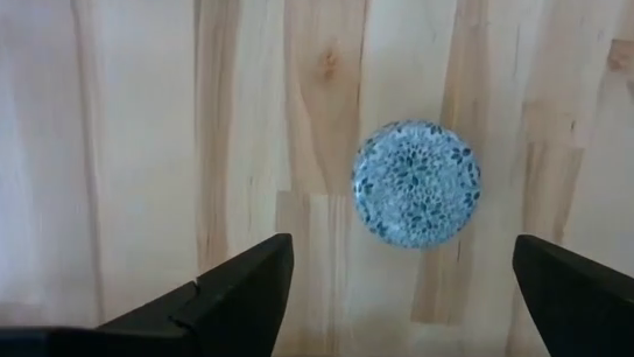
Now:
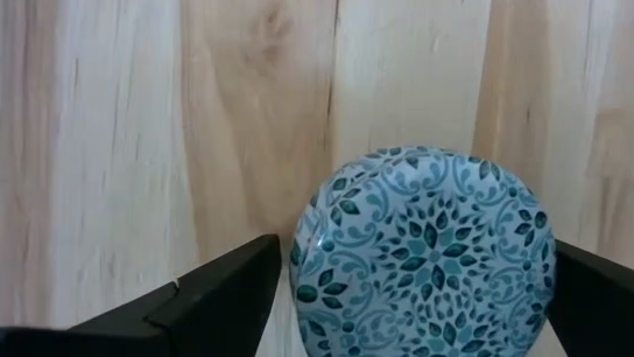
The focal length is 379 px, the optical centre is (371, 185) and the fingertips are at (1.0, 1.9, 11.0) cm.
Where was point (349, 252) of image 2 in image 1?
[373, 170]
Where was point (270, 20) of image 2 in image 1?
[328, 57]
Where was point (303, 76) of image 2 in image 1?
[344, 85]
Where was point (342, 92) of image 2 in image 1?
[364, 92]
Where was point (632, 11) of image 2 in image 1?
[548, 39]
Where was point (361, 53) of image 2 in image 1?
[375, 70]
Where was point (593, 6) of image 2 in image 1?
[520, 37]
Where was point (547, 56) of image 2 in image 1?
[487, 69]
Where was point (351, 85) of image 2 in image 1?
[369, 88]
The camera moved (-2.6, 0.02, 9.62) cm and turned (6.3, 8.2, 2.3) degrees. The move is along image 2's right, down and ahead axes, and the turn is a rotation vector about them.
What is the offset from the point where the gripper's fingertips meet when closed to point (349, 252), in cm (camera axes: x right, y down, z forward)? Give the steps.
Match in image 1: (373, 170)
Lens distortion: small
With the camera's turn undone = (373, 170) rotated by (-6.3, -8.2, -2.3) degrees = (319, 213)
Shift in y = 213 - 252 = -39 px
Pixels from centre = 213 - 185 = 28 px
Depth = (focal length × move down - pixels from centre × move ahead) / shift = (379 × 0.02 - 28 × 9.62) / (-39) = (7.58 - 269.36) / (-39) = -261.78 / (-39) = 6.7 cm
Right of the camera = (x - centre x) × depth / focal length = (349 - 371) × 6.7 / 379 = -0.4 cm
Down from the camera = (y - centre y) × depth / focal length = (252 - 185) × 6.7 / 379 = 1.2 cm
From the fingertips = (right, down, depth) - fingertips = (-0.4, 1.2, 6.7) - (1.0, 1.9, 11.0) = (-1.4, -0.7, -4.3) cm
Would the fingertips close on that exact spot? no
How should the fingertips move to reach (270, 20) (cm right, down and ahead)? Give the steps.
Match in image 1: (328, 57)
Lens distortion: small
With the camera's turn undone = (328, 57) rotated by (-6.3, -8.2, -2.3) degrees = (270, 102)
Shift in y = 102 - 20 = 82 px
Pixels from centre = 102 - 185 = -83 px
Depth = (focal length × move down - pixels from centre × move ahead) / shift = (379 × 0.02 - (-83) × 9.62) / 82 = (7.58 - (-798.46)) / 82 = 806.04 / 82 = 9.8 cm
Right of the camera = (x - centre x) × depth / focal length = (270 - 371) × 9.8 / 379 = -2.6 cm
Down from the camera = (y - centre y) × depth / focal length = (20 - 185) × 9.8 / 379 = -4.3 cm
From the fingertips = (right, down, depth) - fingertips = (-2.6, -4.3, 9.8) - (1.0, 1.9, 11.0) = (-3.6, -6.2, -1.2) cm
Would the fingertips close on that exact spot? no
